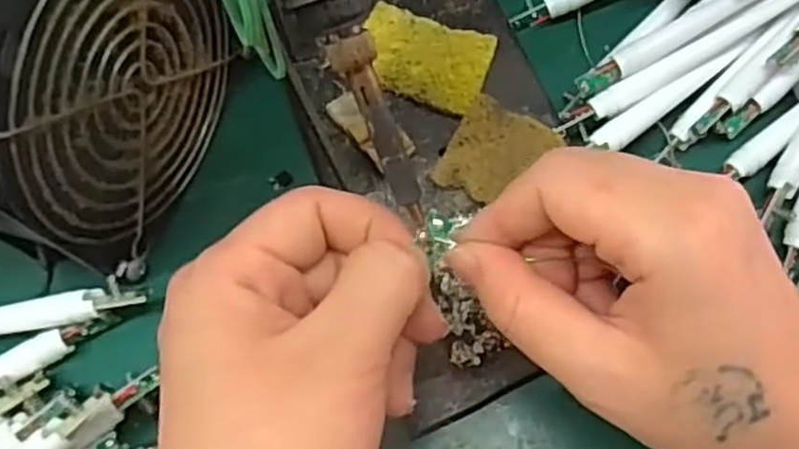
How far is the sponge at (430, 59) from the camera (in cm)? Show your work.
Opposite edges: (363, 24), (491, 63)
True span: about 5.7 cm
Span in the image = sqrt((491 - 363)^2 + (63 - 24)^2) = 134 px
Focal length: about 760 px
Distance from the camera = focal length * true span / span in the image = 760 * 5.7 / 134 = 32.3 cm
